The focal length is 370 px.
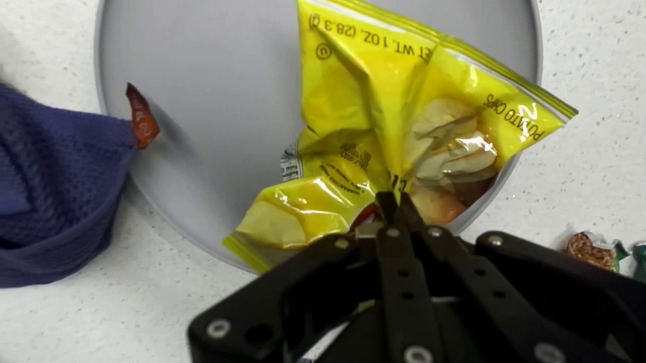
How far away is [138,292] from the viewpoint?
289mm

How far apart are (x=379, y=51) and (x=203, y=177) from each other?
6.35 inches

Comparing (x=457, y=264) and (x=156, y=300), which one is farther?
(x=156, y=300)

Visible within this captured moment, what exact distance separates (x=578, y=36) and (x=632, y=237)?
0.162 m

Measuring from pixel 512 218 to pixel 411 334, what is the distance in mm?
232

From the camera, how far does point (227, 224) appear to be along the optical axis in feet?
0.861

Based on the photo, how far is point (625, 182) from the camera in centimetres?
26.4

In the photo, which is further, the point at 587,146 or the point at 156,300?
the point at 156,300

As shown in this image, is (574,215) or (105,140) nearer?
(105,140)

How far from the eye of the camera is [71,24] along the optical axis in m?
0.222

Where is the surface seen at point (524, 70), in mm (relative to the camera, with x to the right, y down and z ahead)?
(121, -65, 225)

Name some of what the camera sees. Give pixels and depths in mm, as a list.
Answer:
- plate (227,75): 231 mm
- chip bag (355,146): 163 mm
- towel (60,187): 218 mm

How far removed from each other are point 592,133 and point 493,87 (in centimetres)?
16.2

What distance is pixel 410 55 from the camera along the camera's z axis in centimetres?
14.1

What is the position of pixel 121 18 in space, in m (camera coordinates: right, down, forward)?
(-0.119, -0.092, 0.214)

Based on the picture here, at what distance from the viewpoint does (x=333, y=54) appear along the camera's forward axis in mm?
145

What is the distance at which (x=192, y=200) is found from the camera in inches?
10.07

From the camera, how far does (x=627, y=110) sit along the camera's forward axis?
246 millimetres
